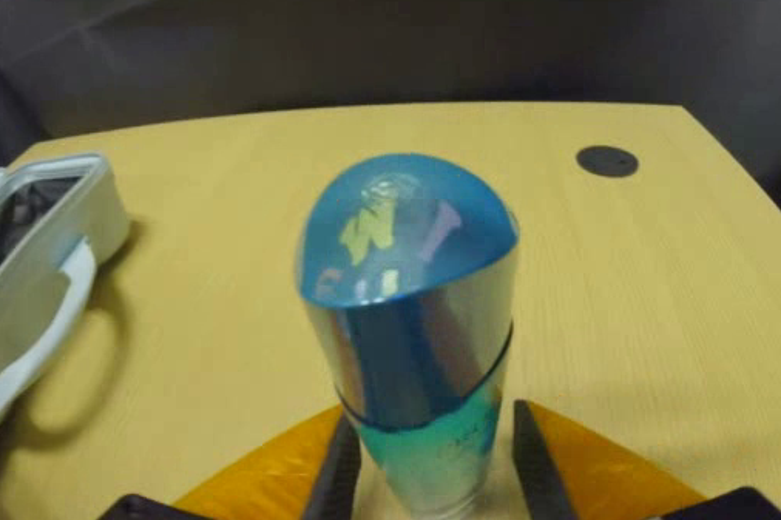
(1) the blue cap broader than 3 inches
A) No
B) Yes
Solution: A)
(2) What is the depth value of the blue cap?
A) 1.0 inches
B) 1.7 inches
C) 2.9 inches
D) 0.6 inches
Solution: C)
